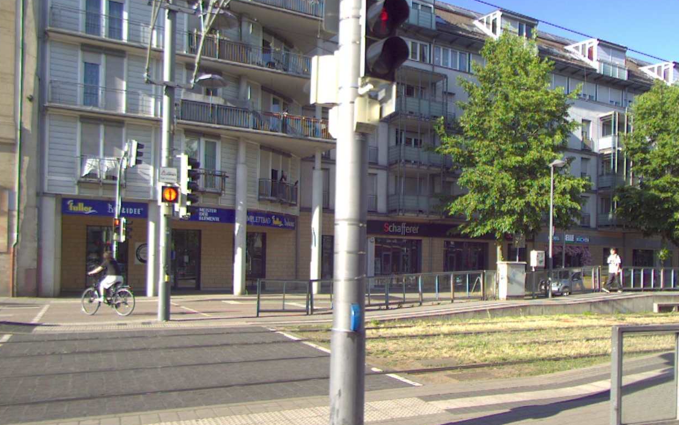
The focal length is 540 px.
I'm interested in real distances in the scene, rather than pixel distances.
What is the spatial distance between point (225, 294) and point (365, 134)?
20.7m

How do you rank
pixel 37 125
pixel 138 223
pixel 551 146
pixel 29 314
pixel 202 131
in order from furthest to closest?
pixel 551 146 → pixel 138 223 → pixel 202 131 → pixel 37 125 → pixel 29 314

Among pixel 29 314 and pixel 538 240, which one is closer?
pixel 29 314

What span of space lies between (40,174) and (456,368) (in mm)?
19572

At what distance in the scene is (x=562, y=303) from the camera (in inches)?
615

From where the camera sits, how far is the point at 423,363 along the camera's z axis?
775cm

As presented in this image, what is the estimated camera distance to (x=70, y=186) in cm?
2208

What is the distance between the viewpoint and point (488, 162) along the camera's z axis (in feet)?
105

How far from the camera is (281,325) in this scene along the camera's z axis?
12.2 metres

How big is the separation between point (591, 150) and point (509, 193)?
17221 millimetres

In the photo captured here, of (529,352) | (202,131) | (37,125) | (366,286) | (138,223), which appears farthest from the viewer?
(366,286)

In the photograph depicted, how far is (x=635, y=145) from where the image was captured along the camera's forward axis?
36.4 metres

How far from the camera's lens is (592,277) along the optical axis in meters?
19.5

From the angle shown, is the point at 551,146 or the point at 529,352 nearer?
the point at 529,352

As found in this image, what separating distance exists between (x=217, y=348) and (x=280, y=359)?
141cm

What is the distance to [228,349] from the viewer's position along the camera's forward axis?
8883mm

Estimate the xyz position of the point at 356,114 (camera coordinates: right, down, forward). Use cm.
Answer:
(13, -67, 395)

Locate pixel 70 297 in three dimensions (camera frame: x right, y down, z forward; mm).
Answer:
(-10458, 3210, 21459)

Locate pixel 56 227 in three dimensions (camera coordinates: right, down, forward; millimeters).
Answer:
(-11136, 611, 21979)

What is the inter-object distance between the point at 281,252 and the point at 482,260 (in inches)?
562

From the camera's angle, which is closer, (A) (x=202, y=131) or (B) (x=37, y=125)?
(B) (x=37, y=125)

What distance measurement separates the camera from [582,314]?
1571 cm

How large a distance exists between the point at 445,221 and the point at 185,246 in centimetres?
1598
